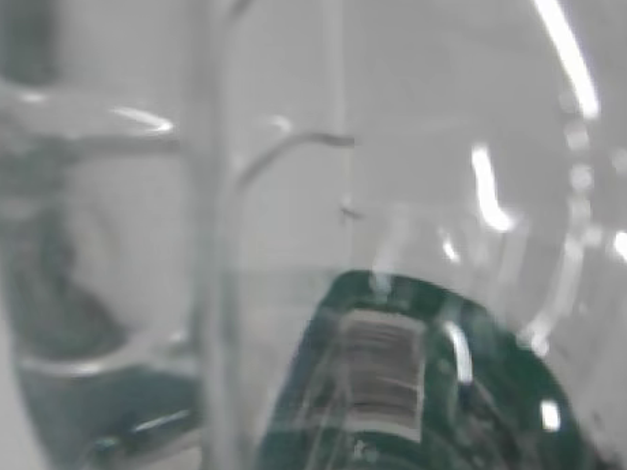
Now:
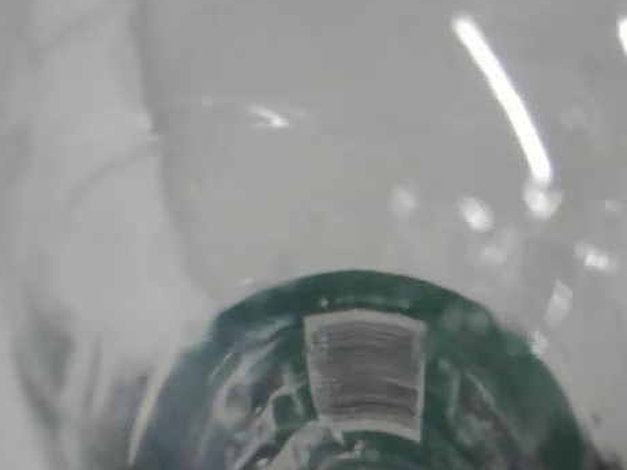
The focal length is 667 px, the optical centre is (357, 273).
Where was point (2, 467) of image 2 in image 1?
out of view
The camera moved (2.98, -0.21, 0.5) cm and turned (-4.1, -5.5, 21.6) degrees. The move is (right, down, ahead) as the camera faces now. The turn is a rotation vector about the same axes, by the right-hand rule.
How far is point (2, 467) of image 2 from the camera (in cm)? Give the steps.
Match in image 1: out of view, so can't triangulate
Depth ≈ 29.1 cm
